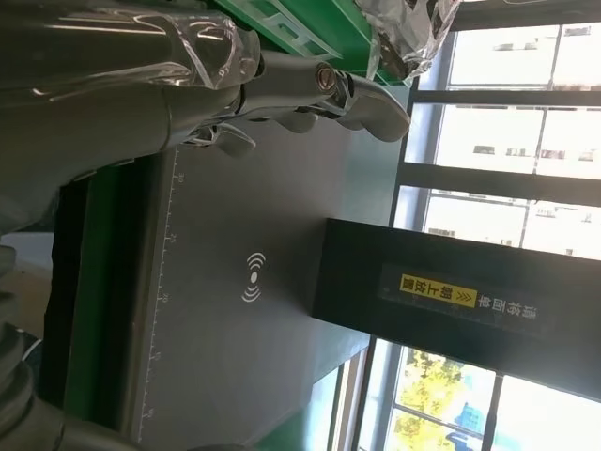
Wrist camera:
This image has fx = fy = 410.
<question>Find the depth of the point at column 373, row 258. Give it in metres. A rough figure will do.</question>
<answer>~0.52 m</answer>
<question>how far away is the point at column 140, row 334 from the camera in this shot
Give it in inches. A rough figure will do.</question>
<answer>~12 in</answer>
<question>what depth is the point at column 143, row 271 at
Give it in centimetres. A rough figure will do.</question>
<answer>~30 cm</answer>
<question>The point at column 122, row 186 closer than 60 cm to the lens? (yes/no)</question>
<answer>yes</answer>
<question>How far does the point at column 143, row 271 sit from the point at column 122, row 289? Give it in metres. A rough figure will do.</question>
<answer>~0.02 m</answer>
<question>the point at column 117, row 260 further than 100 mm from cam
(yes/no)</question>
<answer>yes</answer>
